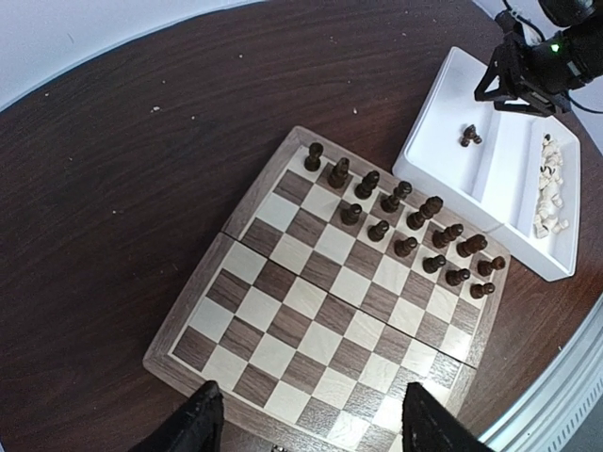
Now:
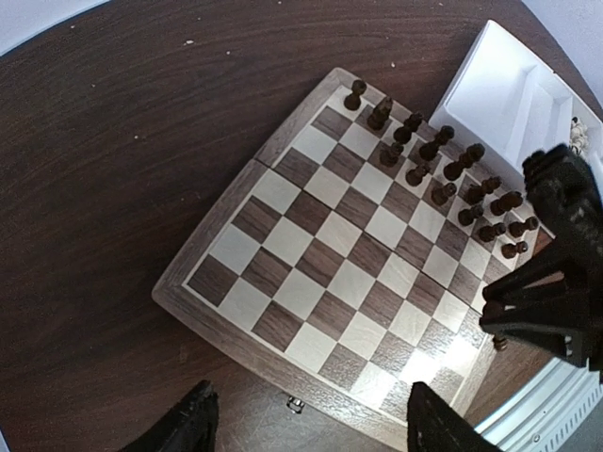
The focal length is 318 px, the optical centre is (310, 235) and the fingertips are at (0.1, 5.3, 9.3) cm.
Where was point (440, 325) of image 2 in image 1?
[409, 372]
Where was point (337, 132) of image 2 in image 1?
[299, 196]
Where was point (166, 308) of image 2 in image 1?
[156, 374]
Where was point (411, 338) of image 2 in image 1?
[380, 386]
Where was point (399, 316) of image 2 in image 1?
[367, 368]
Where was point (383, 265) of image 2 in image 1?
[349, 322]
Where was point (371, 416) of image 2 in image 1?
out of view
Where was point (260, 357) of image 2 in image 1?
[242, 413]
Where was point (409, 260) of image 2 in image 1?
[374, 315]
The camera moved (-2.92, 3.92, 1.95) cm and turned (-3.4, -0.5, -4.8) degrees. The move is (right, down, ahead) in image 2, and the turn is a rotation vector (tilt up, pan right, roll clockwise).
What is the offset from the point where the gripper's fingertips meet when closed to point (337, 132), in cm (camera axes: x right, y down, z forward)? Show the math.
Same point in image 1: (299, 196)
Lens distortion: too large to triangulate
Estimated depth ≈ 28.2 cm
Right of the camera ≈ 2.5 cm
Down from the camera ≈ -9.5 cm
From the fingertips = (right, down, depth) - fingertips = (2.5, -9.5, 28.2) - (0.1, 5.3, 9.3) = (2.4, -14.8, 18.9) cm
Between the fingers? no
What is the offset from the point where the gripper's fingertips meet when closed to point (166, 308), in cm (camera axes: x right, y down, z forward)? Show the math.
Same point in image 1: (156, 374)
Lens distortion: too large to triangulate
Estimated depth ≈ 22.6 cm
Right of the camera ≈ -11.2 cm
Down from the camera ≈ 5.7 cm
From the fingertips = (right, down, depth) - fingertips = (-11.2, 5.7, 22.6) - (0.1, 5.3, 9.3) = (-11.3, 0.4, 13.3) cm
Between the fingers? no
